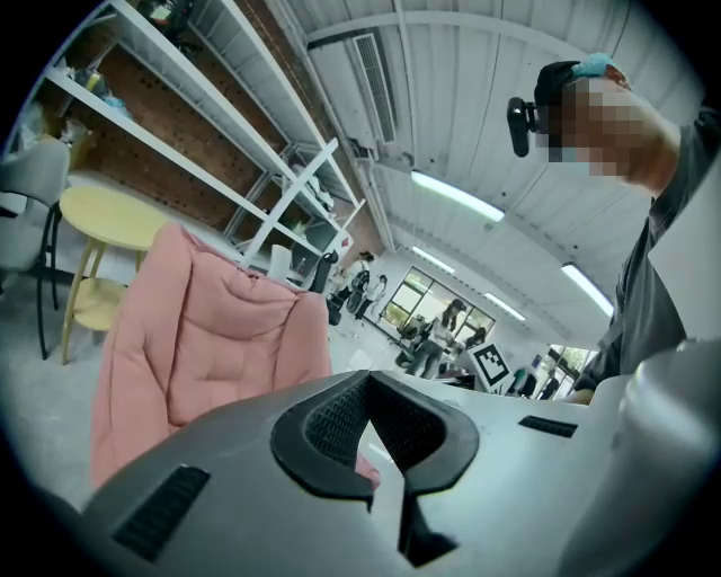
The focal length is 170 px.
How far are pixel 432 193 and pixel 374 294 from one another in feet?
10.242

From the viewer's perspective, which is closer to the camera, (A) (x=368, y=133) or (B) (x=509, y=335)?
(A) (x=368, y=133)

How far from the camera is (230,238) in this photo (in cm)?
153.4

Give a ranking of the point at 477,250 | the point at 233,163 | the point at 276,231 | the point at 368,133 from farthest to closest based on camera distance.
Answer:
the point at 477,250 > the point at 276,231 > the point at 368,133 > the point at 233,163

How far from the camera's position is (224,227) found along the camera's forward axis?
4.762 feet

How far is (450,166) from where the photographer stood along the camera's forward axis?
1732 millimetres

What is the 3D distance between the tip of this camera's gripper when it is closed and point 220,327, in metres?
0.515

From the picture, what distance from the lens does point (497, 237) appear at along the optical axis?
230.8cm

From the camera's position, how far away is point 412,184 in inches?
100.44

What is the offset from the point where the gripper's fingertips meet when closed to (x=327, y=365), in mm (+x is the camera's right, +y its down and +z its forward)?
(-137, 215, 453)

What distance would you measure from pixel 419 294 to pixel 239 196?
5330mm

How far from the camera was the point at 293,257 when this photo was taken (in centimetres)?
234.2

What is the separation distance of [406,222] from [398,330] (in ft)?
10.316

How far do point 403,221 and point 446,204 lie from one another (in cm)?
158.3

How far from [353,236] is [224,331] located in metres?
3.617

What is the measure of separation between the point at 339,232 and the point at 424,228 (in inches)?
93.53

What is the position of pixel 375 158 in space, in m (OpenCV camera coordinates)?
(0.173, -1.956, 2.158)

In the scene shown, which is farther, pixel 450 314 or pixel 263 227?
pixel 450 314

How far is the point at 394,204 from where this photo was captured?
355.6cm

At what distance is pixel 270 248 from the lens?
2.130m

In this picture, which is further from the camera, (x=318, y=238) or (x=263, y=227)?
(x=318, y=238)

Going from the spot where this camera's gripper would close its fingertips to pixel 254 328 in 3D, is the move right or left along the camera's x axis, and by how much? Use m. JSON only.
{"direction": "left", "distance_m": 0.359}

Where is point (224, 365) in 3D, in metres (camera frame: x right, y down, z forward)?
(-0.417, 0.228, 0.401)

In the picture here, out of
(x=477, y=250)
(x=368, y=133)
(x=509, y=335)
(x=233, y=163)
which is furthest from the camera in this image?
(x=509, y=335)

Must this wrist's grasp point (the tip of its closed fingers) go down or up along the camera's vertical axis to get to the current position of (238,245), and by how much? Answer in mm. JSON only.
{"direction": "up", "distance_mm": 471}

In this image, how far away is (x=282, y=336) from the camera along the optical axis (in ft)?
1.883

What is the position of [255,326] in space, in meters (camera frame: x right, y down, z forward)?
(-0.347, 0.117, 0.483)
